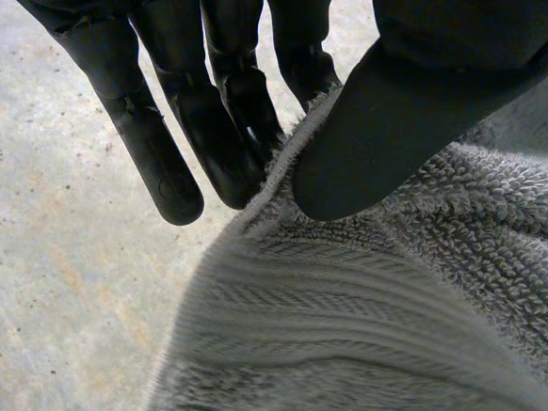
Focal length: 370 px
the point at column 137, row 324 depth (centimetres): 63.2
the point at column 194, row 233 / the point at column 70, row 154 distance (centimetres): 29.5
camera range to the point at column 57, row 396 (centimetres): 59.0
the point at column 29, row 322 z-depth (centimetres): 62.3
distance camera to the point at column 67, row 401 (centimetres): 58.8
